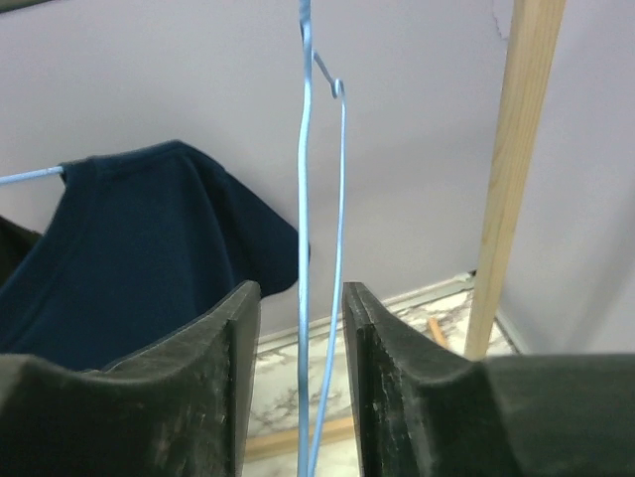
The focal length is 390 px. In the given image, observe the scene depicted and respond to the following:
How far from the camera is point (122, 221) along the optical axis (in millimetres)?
308

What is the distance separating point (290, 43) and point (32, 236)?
35.3cm

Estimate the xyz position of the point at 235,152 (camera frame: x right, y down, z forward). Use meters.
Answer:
(-0.098, -0.103, 0.459)

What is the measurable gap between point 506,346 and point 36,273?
597mm

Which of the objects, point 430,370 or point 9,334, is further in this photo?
point 9,334

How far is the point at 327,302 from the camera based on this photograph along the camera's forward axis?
67.2cm

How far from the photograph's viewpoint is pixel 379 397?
0.074 meters

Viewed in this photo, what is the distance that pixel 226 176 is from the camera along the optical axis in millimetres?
414

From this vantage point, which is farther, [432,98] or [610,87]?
[432,98]

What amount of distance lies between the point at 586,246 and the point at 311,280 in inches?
14.71

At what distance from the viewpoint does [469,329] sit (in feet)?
1.341

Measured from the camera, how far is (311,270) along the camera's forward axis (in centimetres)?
61.5

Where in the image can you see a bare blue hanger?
(305, 199)

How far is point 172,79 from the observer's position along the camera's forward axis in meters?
0.392

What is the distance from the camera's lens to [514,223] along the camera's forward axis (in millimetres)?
280

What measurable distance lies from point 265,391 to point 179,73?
46.8 centimetres

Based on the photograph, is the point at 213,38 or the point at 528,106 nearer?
the point at 528,106

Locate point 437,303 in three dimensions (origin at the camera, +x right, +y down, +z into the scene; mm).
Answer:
(202, 108, 669)
